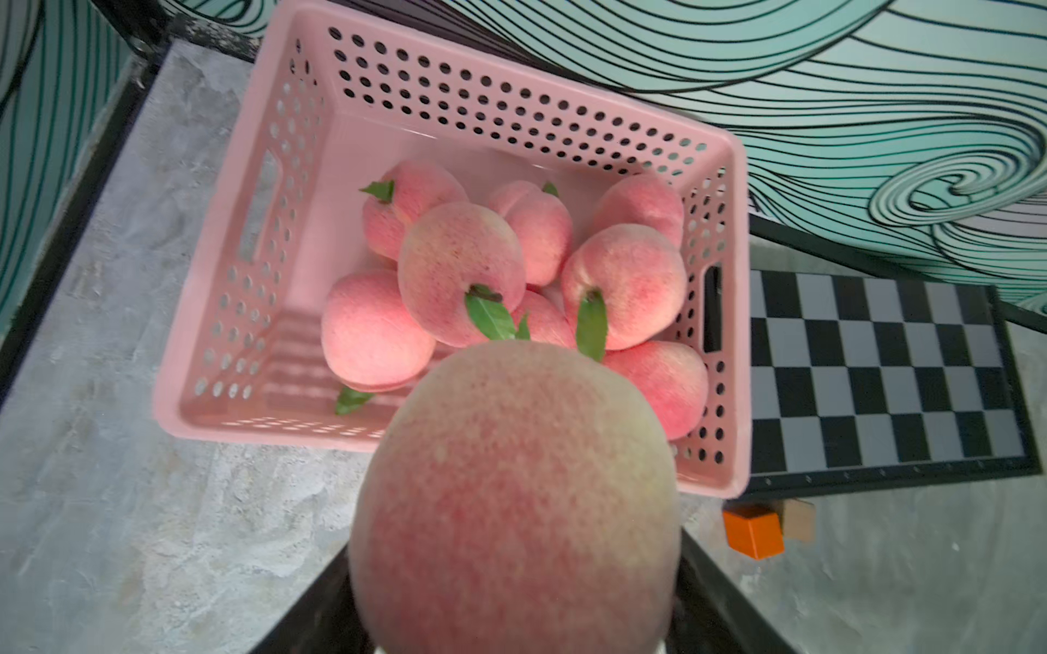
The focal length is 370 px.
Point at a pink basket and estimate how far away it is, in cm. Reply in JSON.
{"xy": [365, 94], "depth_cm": 29.1}
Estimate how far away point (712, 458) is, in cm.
25.4
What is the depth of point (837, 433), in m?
0.311
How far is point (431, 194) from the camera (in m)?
0.240
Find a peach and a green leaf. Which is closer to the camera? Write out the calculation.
Peach: at (514, 541), depth ≈ 5.7 cm
Green leaf: at (590, 334), depth ≈ 23.0 cm
Comparison: 5.7 < 23.0
Answer: peach
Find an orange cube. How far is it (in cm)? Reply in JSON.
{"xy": [754, 527], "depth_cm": 29.6}
